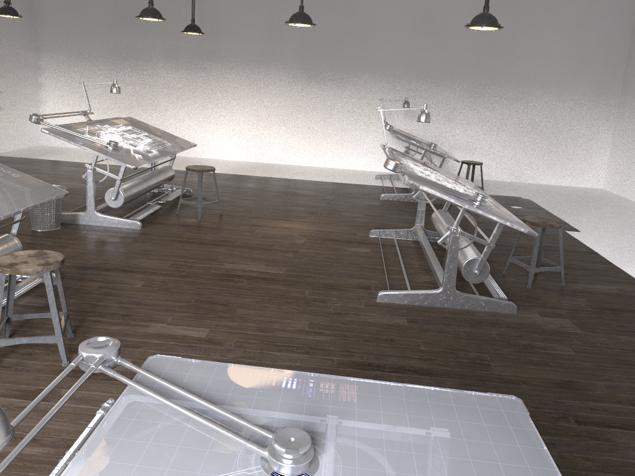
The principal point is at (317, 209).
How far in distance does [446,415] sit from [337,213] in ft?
17.4

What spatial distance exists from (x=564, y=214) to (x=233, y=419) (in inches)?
284

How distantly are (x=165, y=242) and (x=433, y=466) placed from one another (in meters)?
4.18

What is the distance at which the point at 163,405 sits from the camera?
46.0 inches

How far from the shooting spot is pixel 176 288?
3.87m

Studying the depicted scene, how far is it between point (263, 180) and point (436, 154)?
2.63 m

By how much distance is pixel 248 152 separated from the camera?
33.3 feet

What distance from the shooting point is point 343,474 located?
3.31ft

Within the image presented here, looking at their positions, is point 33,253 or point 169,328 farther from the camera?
point 169,328

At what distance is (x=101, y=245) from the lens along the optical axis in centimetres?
472

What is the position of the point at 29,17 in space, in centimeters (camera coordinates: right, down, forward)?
(-508, -338, 968)

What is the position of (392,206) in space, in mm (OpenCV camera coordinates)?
(975, -34, 7105)

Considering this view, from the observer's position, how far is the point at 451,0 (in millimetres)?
9372

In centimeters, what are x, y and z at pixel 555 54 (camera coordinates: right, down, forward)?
(409, -266, 945)

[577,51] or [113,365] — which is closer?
[113,365]

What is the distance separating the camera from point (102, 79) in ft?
32.9

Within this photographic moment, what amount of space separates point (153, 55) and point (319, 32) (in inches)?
119

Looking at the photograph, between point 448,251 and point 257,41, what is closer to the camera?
point 448,251

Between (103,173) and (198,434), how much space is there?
457 centimetres

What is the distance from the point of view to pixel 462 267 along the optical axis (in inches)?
154

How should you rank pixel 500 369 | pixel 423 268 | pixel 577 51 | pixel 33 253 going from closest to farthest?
pixel 33 253 → pixel 500 369 → pixel 423 268 → pixel 577 51

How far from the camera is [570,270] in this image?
4.94m

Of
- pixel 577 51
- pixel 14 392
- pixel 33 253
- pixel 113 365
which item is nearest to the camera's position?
pixel 113 365
